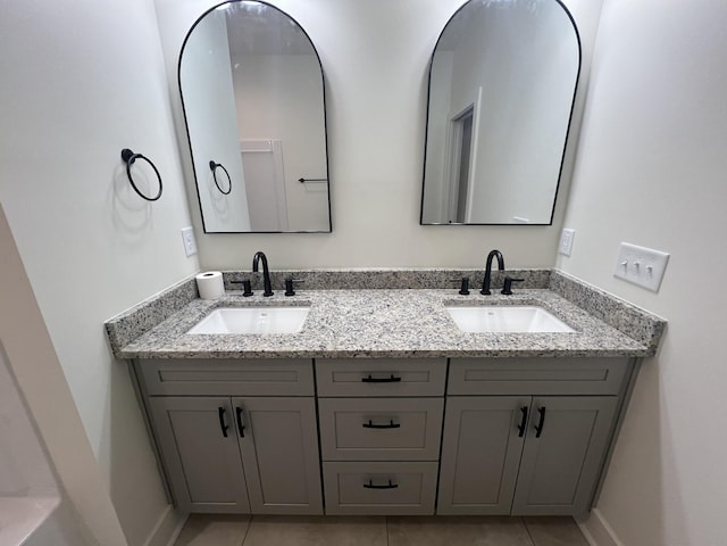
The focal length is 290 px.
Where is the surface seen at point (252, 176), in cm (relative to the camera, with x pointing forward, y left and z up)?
(136, 52, 45)

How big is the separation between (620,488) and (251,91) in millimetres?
2162

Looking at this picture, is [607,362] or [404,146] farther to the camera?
[404,146]

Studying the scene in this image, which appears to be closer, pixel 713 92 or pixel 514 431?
pixel 713 92

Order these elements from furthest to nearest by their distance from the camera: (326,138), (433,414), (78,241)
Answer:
(326,138) → (433,414) → (78,241)

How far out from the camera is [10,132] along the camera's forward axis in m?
0.68

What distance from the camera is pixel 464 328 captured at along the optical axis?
1.34 meters

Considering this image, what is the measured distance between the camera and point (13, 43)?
69 cm

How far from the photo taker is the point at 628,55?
3.34 feet

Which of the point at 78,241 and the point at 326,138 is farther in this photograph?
the point at 326,138

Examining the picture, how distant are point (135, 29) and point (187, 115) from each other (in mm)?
302

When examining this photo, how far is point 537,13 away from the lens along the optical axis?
1191 mm

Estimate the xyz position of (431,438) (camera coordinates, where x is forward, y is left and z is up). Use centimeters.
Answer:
(110, -26, -63)

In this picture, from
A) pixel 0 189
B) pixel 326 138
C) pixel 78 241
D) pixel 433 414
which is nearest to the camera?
pixel 0 189

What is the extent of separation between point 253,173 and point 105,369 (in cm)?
94

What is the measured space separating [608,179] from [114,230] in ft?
5.91

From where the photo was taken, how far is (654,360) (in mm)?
940

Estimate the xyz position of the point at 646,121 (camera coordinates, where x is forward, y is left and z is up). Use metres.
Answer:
(0.95, -0.93, 0.50)

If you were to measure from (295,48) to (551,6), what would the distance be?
1066 mm

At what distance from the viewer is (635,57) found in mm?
992

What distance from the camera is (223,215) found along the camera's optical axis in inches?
55.7

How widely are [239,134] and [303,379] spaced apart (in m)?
1.11

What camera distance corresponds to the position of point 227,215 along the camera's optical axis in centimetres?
142
